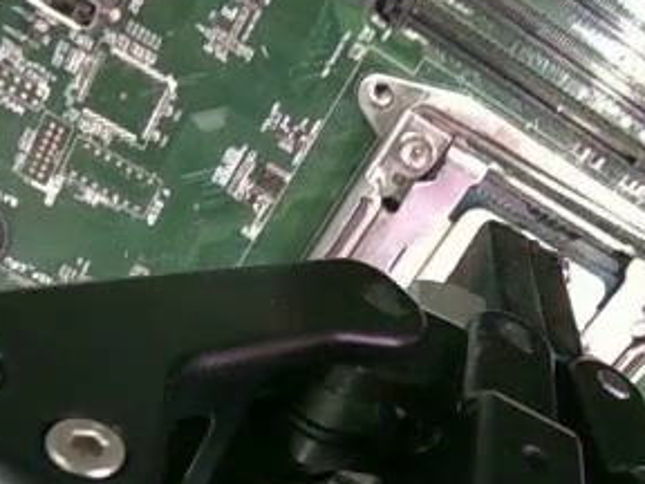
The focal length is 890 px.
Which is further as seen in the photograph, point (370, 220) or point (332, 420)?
point (370, 220)

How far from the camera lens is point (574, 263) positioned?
0.197 meters

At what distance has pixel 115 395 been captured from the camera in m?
0.080

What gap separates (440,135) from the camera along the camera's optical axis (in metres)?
0.191

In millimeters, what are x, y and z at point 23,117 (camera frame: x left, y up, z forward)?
(64, 27, 207)

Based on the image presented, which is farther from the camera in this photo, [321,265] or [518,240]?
[518,240]

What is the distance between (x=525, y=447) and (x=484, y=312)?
1.39 inches

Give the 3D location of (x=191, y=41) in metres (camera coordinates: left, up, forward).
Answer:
(0.027, 0.042, 0.195)

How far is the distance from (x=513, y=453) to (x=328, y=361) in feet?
0.085

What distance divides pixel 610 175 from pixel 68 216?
0.407 ft

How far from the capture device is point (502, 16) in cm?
18.2

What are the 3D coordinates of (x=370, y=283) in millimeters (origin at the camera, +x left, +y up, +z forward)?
(-6, -5, 115)

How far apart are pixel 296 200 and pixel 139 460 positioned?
136 millimetres

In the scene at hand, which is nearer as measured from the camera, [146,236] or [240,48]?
[240,48]

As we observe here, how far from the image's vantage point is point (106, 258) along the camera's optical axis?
8.62 inches

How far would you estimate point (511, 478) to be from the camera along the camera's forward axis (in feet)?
0.273

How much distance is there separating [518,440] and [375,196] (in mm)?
112

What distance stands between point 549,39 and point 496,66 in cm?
1.2

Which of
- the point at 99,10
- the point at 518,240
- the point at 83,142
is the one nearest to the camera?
the point at 518,240

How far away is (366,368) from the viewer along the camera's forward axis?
0.353 feet

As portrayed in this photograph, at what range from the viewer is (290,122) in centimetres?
19.9

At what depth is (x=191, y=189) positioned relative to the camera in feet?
0.685

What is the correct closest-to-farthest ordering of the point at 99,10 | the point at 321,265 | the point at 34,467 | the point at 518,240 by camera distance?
the point at 34,467
the point at 321,265
the point at 518,240
the point at 99,10
